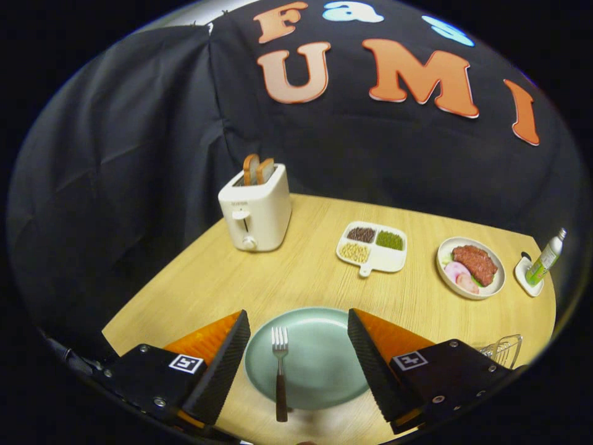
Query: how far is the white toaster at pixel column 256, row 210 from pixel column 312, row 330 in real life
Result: Around 12 inches.
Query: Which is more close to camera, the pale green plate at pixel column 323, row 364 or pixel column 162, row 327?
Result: Pretty sure it's the pale green plate at pixel column 323, row 364.
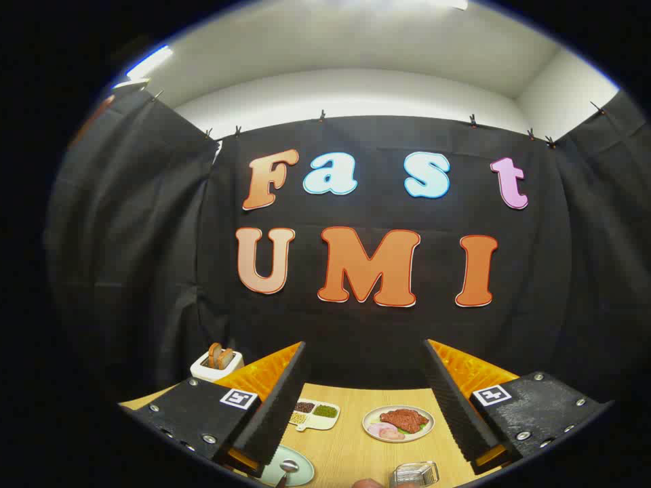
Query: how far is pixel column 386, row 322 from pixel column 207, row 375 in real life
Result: Around 26 inches.
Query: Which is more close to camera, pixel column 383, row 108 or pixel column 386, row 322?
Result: Pretty sure it's pixel column 386, row 322.
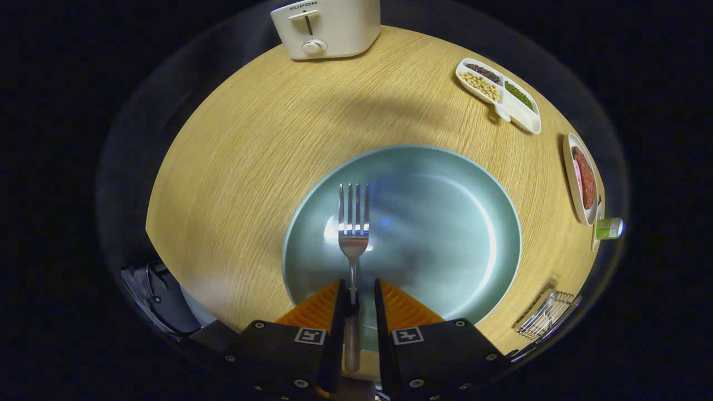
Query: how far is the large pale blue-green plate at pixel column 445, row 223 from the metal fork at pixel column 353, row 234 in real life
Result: Around 3 inches.
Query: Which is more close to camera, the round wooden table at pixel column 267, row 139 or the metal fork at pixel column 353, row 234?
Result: Pretty sure it's the metal fork.
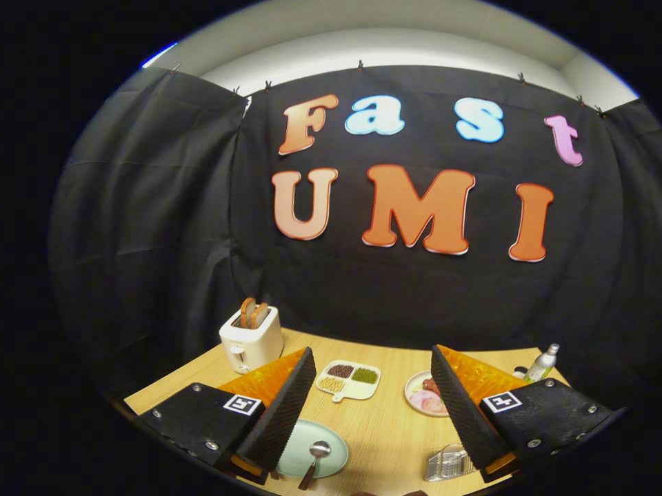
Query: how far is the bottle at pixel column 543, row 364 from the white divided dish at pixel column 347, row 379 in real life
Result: Around 21 inches.
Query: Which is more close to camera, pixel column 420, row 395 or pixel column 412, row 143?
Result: Pretty sure it's pixel column 420, row 395.
